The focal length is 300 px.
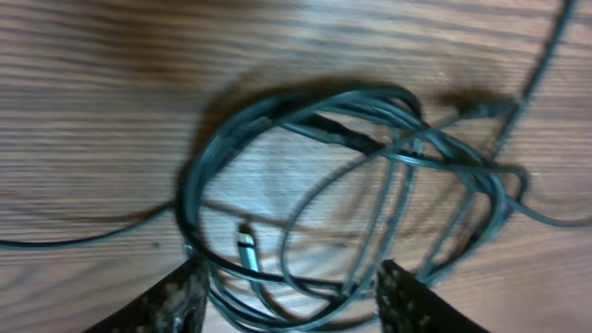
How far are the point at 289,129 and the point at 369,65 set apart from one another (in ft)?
0.136

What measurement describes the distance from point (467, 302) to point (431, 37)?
19.8cm

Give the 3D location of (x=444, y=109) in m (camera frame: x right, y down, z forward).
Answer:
(0.067, -0.026, 0.136)

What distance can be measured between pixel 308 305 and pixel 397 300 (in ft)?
0.447

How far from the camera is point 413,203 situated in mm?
163

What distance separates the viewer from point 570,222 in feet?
0.620

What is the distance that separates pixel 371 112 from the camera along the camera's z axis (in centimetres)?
12.8

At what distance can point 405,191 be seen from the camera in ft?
0.521

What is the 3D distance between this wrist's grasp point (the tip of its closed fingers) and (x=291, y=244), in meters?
0.073

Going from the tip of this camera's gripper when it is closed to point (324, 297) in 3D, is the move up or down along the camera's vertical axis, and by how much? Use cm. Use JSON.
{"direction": "down", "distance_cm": 4.9}

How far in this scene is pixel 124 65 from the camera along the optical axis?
0.362ft

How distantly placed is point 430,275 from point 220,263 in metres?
0.133

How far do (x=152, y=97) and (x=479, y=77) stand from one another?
138mm

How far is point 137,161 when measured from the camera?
13.1cm

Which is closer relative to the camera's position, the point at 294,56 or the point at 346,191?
the point at 294,56

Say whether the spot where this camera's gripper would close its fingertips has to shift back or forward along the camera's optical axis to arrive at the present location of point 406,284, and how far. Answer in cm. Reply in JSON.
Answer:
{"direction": "back", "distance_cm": 2.2}

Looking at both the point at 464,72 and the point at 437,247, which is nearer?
the point at 464,72

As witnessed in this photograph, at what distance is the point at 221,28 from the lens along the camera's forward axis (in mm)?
108

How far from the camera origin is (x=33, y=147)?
0.122 metres

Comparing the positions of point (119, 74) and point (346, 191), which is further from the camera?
point (346, 191)

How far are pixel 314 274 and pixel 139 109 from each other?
132 millimetres

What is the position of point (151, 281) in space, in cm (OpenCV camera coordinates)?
(-8.3, 6.5, 16.9)

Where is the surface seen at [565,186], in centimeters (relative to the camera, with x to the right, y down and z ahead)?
(15.5, 1.1, 17.2)

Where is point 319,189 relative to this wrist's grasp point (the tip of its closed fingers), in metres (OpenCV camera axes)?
(0.012, -0.023, 0.055)

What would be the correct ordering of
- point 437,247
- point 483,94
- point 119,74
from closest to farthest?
point 119,74, point 483,94, point 437,247

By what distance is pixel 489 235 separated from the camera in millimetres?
178

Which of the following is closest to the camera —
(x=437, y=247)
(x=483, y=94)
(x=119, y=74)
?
(x=119, y=74)
